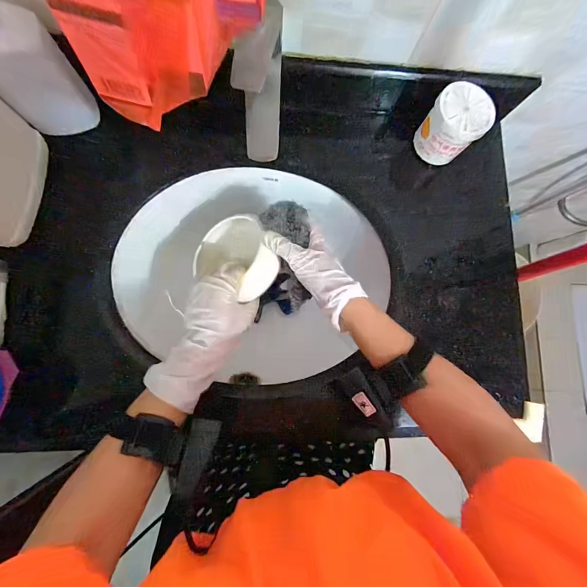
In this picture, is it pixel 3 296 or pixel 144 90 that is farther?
pixel 3 296

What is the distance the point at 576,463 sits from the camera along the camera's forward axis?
1.290m

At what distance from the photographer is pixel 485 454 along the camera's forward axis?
0.266 m

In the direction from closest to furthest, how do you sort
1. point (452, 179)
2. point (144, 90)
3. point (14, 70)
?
point (144, 90), point (14, 70), point (452, 179)

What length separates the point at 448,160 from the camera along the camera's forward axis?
0.453 meters

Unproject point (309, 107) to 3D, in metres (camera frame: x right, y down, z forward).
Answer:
(0.022, -0.263, 0.424)

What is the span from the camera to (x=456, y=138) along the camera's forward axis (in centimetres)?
40.7

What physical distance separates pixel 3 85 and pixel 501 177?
0.671m

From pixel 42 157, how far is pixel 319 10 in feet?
1.277

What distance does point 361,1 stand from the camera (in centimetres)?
33.5

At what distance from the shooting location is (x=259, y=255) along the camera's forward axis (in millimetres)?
373

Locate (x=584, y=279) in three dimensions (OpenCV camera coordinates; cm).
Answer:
(134.9, -6.4, 139.2)

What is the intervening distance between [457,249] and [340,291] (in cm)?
24.8

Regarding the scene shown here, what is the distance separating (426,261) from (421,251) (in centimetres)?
1.7

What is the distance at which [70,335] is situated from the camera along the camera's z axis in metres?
0.388

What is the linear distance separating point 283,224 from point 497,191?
14.28 inches

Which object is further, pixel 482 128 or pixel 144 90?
pixel 482 128

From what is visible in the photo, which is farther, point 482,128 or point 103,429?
point 482,128

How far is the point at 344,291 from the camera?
33.0cm

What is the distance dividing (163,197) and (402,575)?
0.490 m

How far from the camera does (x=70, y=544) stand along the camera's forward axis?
23.5cm

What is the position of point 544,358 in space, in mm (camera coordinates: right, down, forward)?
(1019, 265, 1217)

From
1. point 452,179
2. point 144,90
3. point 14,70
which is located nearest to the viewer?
point 144,90
